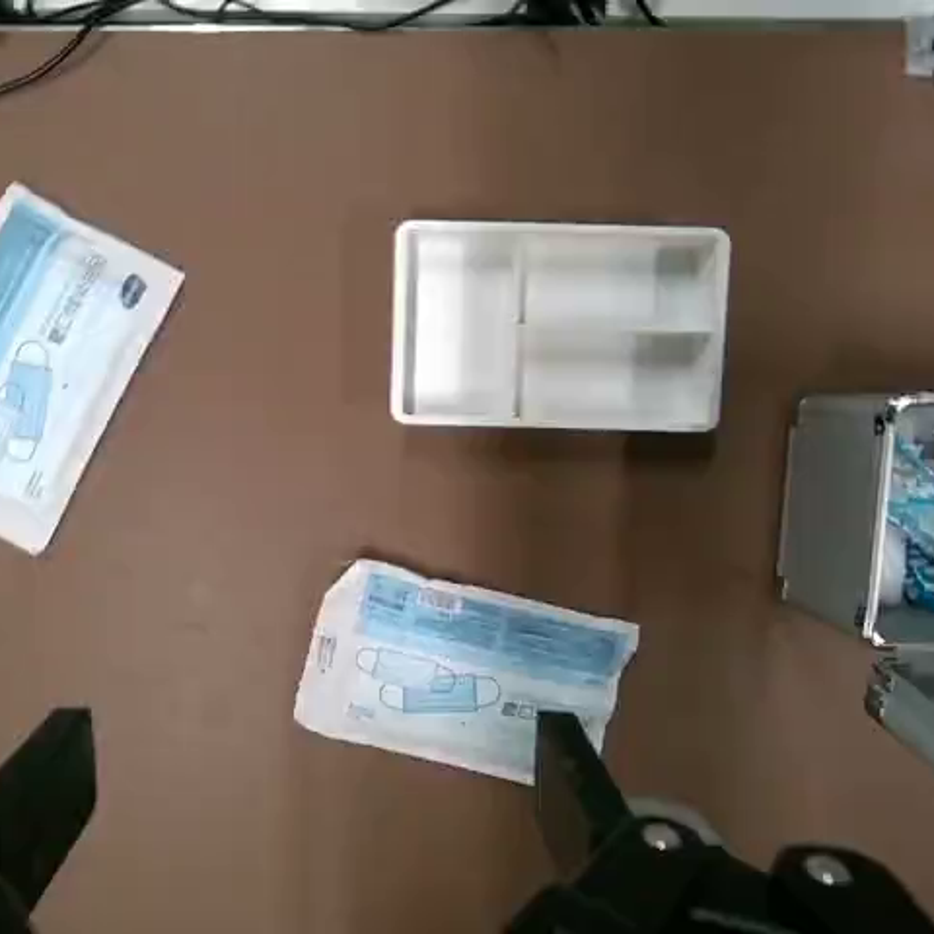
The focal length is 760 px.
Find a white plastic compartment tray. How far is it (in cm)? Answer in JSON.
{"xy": [532, 325], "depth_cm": 56.7}
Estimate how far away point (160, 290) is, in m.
0.57
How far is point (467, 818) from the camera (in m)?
0.60
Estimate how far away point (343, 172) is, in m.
0.56
